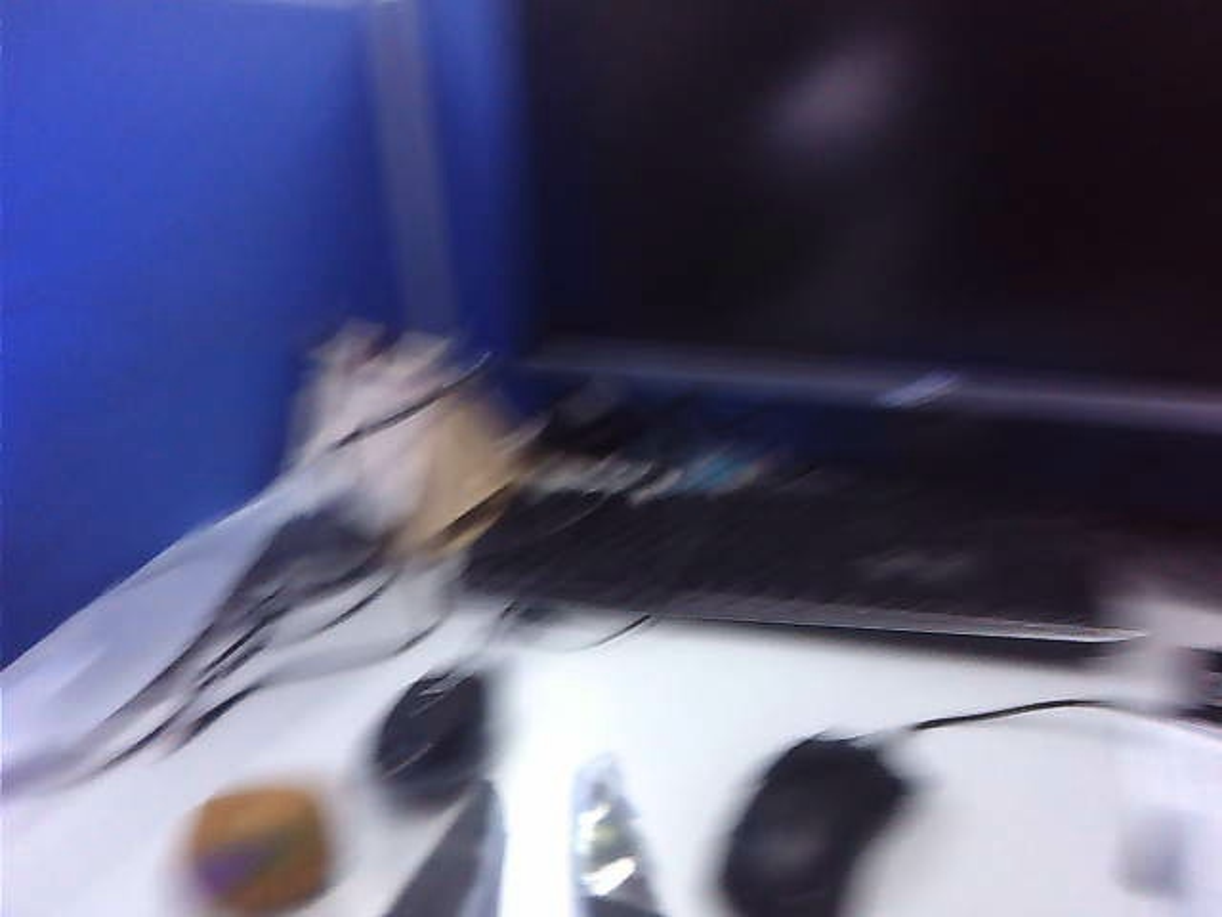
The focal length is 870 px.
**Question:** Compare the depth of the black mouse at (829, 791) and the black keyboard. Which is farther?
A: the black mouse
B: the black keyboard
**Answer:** B

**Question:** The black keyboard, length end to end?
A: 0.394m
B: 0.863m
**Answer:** A

